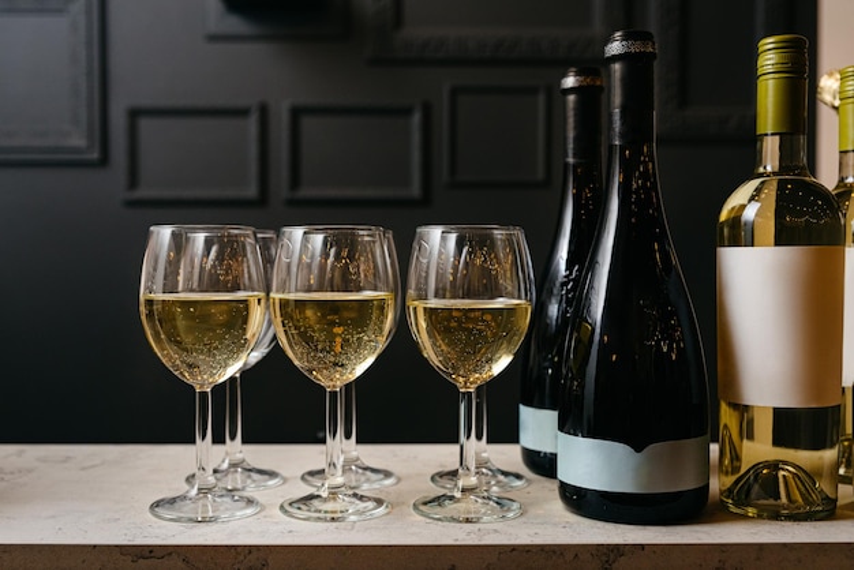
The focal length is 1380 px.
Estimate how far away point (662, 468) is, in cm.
84.7
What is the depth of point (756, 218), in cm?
85.6
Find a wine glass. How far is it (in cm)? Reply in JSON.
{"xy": [469, 337], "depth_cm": 87.9}
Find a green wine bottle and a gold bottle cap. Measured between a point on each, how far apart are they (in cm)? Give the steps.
Green wine bottle: pixel (779, 314), depth ≈ 85.0 cm
Gold bottle cap: pixel (782, 56), depth ≈ 85.3 cm
Difference in the image plane ≈ 16.0 cm
Depth difference = 85.3 - 85.0 = 0.3 cm
Total distance = √(difference in the image plane² + depth difference²) = √(16.0² + 0.3²) = 16.0 cm
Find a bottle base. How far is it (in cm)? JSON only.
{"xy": [635, 505], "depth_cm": 84.5}
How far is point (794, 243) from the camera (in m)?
0.848
